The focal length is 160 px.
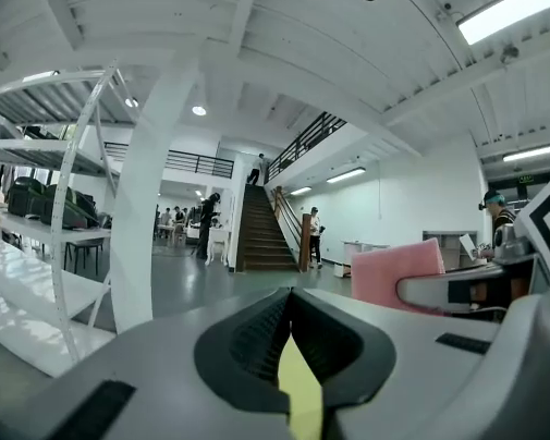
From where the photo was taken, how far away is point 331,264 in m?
4.277

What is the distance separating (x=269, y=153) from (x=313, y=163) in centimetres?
469.9

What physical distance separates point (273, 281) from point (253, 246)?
1.171 meters

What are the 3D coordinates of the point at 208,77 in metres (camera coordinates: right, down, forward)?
(-2.330, -4.683, 4.233)

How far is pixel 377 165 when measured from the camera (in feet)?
10.203

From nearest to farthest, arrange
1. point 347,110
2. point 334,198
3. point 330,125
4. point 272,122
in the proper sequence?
1. point 347,110
2. point 330,125
3. point 334,198
4. point 272,122

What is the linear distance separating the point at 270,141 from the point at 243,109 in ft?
5.900

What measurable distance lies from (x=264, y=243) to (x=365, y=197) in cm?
258.9

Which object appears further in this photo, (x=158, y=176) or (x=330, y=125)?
(x=330, y=125)

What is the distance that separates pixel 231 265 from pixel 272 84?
9.325 ft

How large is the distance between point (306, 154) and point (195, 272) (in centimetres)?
339.2

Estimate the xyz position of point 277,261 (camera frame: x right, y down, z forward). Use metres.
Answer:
(0.042, 0.910, 3.540)

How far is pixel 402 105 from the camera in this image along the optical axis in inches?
56.11

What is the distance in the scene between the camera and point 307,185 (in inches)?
205.09

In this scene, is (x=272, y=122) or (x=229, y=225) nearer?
(x=229, y=225)

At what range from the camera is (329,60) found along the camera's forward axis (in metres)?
1.167

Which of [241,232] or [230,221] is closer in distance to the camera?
[241,232]

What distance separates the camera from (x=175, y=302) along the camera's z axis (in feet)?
5.325

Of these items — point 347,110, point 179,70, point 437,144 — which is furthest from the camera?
point 437,144

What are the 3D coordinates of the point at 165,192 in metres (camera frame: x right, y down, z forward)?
(-4.830, -1.139, 6.520)

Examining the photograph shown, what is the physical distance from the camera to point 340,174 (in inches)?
135.48

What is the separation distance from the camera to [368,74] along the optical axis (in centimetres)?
121.2

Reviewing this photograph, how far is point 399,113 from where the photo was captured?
1.495m
